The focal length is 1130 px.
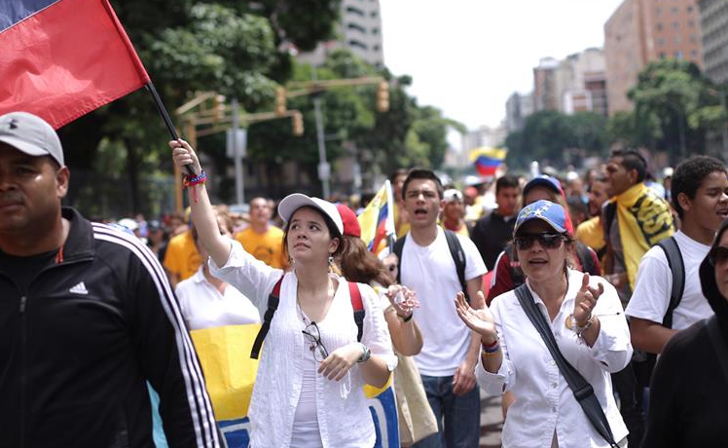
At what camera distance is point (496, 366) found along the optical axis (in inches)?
175

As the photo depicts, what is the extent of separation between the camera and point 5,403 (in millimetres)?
2981

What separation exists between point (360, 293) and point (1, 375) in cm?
197

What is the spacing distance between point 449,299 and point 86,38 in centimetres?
269

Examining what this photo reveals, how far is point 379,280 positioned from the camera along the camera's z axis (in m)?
5.64

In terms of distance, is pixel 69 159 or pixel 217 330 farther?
pixel 69 159

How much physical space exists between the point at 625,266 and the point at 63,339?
5604 millimetres

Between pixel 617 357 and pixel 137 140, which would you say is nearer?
pixel 617 357

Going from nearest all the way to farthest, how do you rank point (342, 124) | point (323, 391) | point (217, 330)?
1. point (323, 391)
2. point (217, 330)
3. point (342, 124)

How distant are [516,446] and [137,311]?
6.55 ft

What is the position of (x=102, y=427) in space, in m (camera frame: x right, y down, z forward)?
(-0.71, 0.55, 3.02)

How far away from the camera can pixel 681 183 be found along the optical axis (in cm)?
530

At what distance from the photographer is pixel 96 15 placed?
480cm

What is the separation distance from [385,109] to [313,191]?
32326mm

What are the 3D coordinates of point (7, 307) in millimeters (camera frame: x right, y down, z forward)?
(-969, 226, 3031)

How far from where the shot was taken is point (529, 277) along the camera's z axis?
4687mm

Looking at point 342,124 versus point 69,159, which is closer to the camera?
point 69,159

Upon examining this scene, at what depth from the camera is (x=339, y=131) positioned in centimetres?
6956

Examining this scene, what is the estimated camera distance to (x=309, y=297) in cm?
464

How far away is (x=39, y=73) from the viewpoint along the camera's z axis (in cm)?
479

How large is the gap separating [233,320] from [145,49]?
15879 mm

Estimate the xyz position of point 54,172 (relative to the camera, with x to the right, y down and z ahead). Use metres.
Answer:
(-0.87, -0.14, 3.15)

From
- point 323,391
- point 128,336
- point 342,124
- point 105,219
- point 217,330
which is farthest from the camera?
point 342,124
